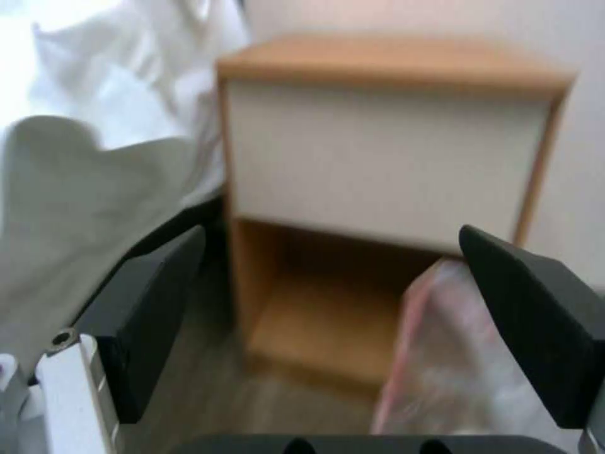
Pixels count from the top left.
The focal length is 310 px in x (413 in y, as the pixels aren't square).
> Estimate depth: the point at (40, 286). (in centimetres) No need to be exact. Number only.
23
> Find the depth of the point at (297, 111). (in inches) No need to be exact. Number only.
15
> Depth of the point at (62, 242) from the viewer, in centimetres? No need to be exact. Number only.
24
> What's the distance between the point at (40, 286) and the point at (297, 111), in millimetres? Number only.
278
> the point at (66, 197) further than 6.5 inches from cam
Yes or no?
Yes
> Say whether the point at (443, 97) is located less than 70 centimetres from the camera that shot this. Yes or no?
Yes
